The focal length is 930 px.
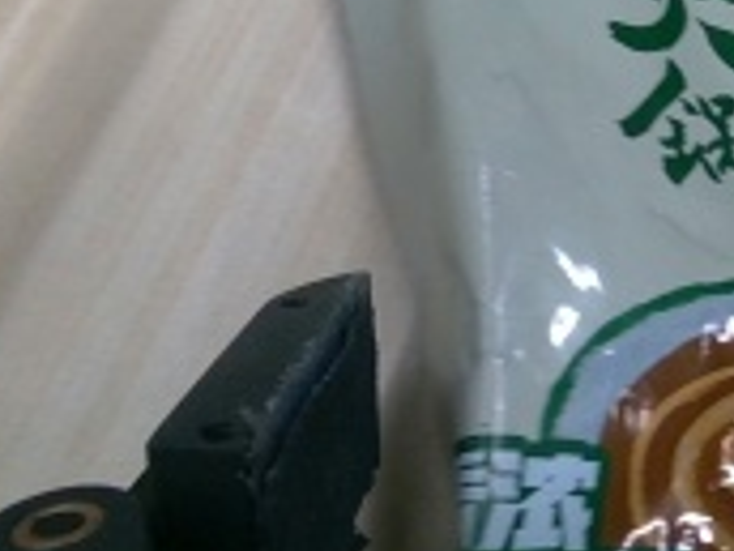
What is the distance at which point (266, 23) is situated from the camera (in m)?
0.14

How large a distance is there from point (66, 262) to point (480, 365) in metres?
0.06

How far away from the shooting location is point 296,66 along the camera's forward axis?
13.4 cm

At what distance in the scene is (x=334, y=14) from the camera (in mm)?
137

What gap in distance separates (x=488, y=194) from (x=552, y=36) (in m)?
0.03

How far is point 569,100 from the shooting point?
0.12 m

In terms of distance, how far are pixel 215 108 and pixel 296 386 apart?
6.8 cm

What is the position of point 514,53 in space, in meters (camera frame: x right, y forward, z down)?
(0.019, 0.117, -0.028)

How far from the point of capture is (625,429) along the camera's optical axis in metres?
0.08

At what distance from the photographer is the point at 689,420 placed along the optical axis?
0.283 ft

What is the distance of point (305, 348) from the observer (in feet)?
0.26

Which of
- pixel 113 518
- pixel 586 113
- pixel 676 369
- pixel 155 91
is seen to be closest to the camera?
pixel 113 518

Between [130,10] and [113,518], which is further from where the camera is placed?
[130,10]

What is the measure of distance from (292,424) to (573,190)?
4.2 cm

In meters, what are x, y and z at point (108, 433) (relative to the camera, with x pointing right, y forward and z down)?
(-0.029, 0.117, 0.019)

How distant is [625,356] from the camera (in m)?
0.09

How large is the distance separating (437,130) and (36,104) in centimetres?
5.8

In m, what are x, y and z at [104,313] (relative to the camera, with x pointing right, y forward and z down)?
(-0.031, 0.123, 0.005)

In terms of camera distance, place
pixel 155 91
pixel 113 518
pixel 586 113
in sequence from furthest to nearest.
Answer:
pixel 155 91, pixel 586 113, pixel 113 518

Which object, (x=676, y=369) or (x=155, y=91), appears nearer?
(x=676, y=369)

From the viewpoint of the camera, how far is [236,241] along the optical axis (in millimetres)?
125

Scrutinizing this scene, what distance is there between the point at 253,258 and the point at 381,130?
0.02 metres
